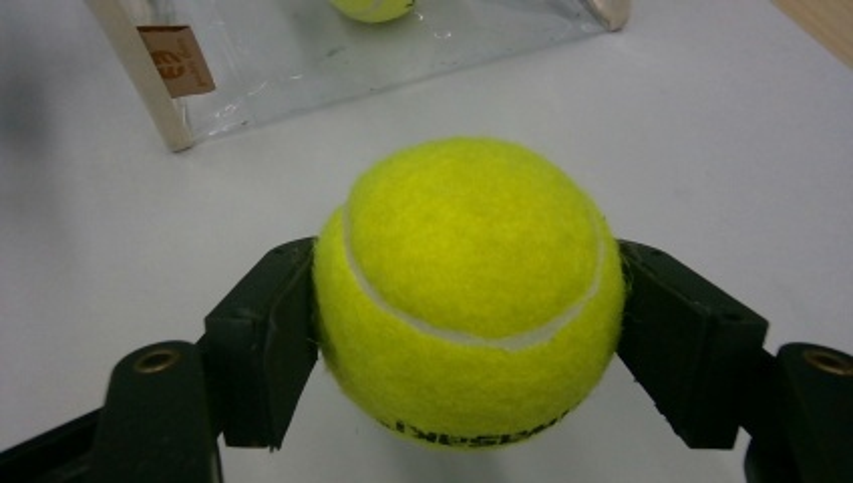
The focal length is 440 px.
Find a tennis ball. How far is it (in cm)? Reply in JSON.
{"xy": [469, 284], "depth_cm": 5.6}
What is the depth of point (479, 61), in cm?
23.4
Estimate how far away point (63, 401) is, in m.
0.15
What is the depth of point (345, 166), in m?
0.20
